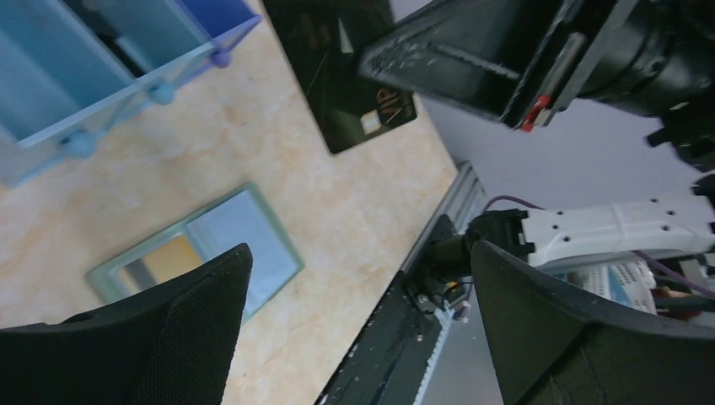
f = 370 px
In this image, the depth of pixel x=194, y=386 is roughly 9.6 centimetres.
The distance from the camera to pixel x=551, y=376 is 8.6 centimetres.
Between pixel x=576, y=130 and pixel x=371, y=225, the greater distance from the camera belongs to pixel x=576, y=130.
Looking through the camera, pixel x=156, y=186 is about 29.6 centimetres away.
